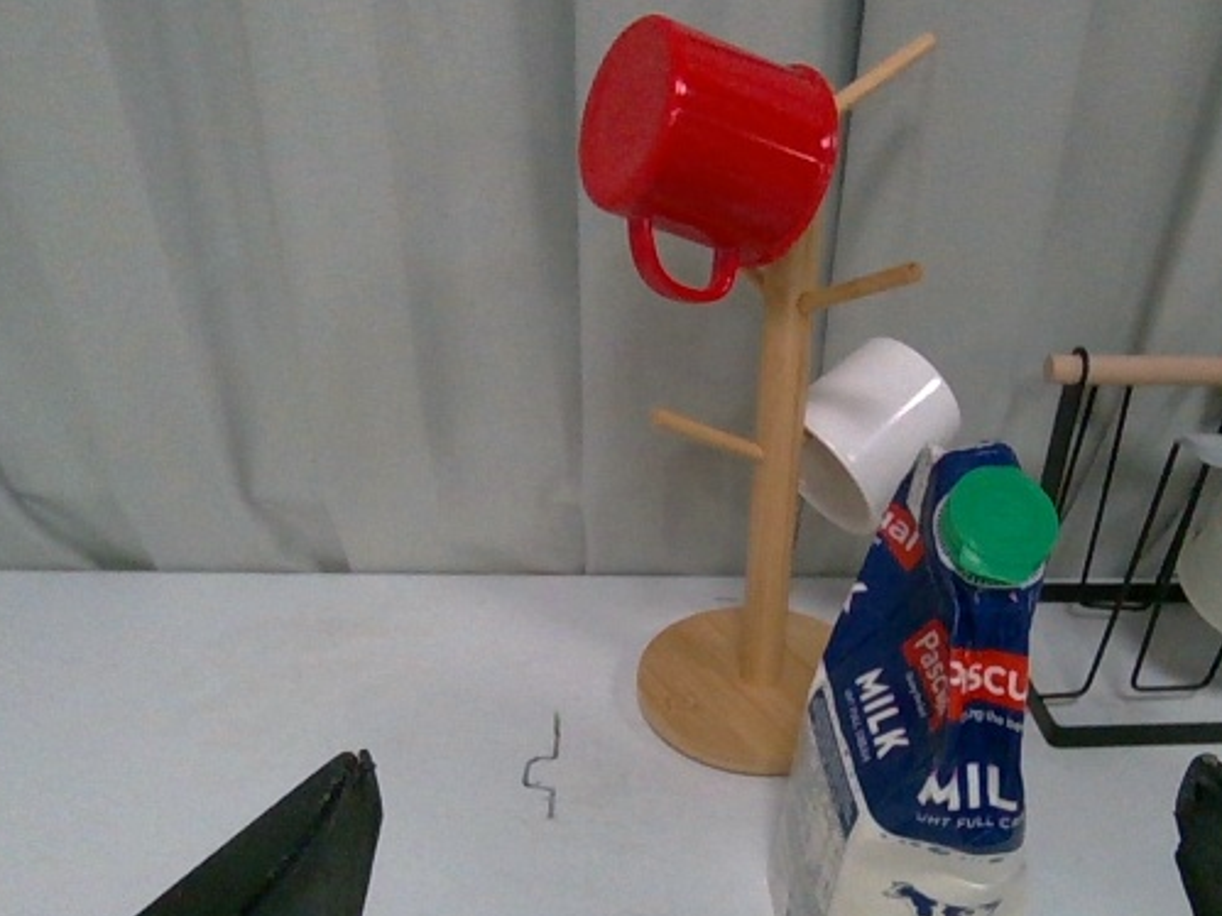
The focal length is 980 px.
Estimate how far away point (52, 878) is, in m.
0.402
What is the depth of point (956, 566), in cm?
25.7
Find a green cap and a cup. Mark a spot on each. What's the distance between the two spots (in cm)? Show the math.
Green cap: at (1000, 518), depth: about 25.7 cm
Cup: at (706, 138), depth: about 31.6 cm
Offset across the image: about 14.6 cm
Depth offset = 31.6 - 25.7 = 5.9 cm
Straight-line distance = sqrt(offset across the image^2 + depth offset^2) = sqrt(14.6^2 + 5.9^2) = 15.7 cm
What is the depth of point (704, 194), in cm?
33.1
